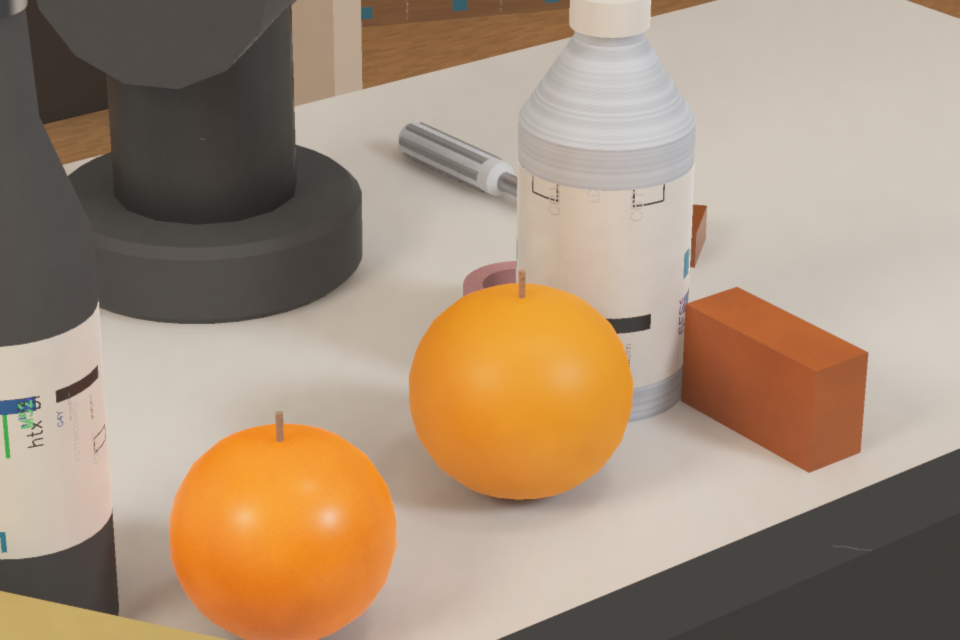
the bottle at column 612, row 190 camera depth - 0.92 meters.
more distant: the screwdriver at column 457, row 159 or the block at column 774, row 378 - The screwdriver.
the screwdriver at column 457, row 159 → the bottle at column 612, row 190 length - 0.26 meters.
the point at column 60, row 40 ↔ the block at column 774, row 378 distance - 2.64 meters.
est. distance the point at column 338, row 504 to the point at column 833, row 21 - 0.70 meters.
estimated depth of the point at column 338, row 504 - 0.79 meters.
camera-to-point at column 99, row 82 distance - 3.51 meters.
